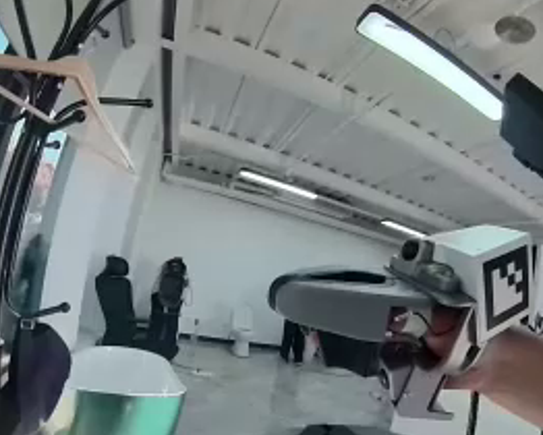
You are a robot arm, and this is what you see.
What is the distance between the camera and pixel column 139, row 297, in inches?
167.4 inches
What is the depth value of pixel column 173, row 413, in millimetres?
1140 millimetres
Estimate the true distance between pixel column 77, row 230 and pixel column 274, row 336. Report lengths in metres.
3.444 metres
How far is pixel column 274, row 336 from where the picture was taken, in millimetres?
4595 millimetres
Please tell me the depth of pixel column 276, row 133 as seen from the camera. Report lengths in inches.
142.3 inches
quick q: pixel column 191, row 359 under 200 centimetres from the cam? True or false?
False
